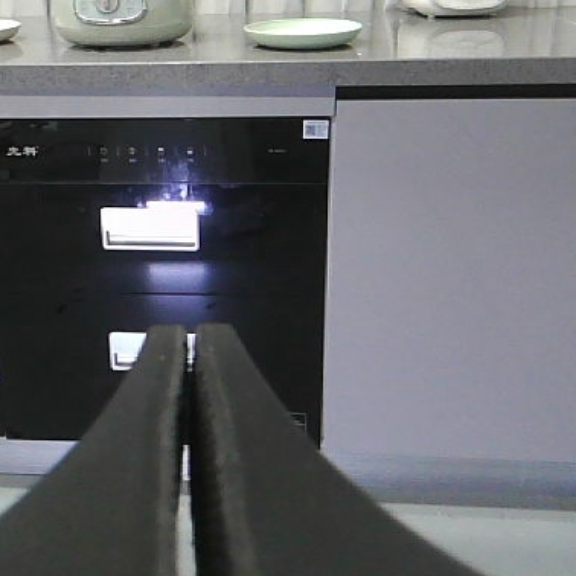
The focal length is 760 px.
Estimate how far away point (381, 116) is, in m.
1.146
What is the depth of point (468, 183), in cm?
117.1
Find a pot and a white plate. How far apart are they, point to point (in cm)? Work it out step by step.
Pot: pixel (105, 3), depth ≈ 120.8 cm
White plate: pixel (264, 29), depth ≈ 131.5 cm
Offset across the image ≈ 26.4 cm
Depth offset = 131.5 − 120.8 = 10.7 cm
Distance = √(offset across the image² + depth offset²) = √(26.4² + 10.7²) = 28.5 cm
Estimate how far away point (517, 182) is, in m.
1.163
